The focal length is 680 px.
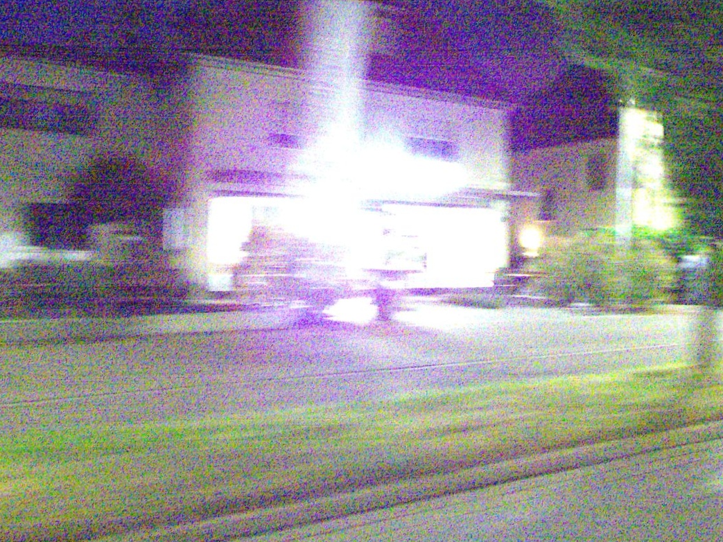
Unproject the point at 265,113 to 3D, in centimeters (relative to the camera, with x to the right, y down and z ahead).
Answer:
(-248, -390, 1737)

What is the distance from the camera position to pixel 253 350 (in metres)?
8.76

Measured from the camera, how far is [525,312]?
13821mm

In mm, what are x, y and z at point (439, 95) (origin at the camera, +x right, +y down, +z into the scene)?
(2321, -5003, 20110)

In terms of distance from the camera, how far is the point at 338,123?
1321cm

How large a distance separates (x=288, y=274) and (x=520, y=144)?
67.0ft

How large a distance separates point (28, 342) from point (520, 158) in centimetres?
2465

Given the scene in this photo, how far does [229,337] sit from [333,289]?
8.97 feet

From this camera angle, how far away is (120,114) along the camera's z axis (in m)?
19.0

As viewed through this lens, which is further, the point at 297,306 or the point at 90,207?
the point at 90,207

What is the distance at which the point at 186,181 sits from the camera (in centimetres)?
1698

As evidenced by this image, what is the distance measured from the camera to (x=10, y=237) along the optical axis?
17.8 m

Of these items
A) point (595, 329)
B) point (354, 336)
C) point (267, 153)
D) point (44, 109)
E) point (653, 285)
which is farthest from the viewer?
point (44, 109)

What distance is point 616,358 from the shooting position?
8.74 metres

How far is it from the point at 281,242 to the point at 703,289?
22.3 feet

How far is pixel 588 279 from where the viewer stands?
17.7 m

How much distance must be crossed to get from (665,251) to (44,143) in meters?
15.9

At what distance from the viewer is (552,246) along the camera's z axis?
19454 mm

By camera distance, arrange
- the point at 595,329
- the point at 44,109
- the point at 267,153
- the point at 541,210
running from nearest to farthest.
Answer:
the point at 595,329 < the point at 267,153 < the point at 44,109 < the point at 541,210

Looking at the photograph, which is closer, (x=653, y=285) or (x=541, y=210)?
(x=653, y=285)

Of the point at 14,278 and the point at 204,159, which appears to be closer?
the point at 204,159

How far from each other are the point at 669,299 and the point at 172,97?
14245mm

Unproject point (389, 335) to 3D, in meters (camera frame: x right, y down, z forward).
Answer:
(0.42, 0.92, 10.21)
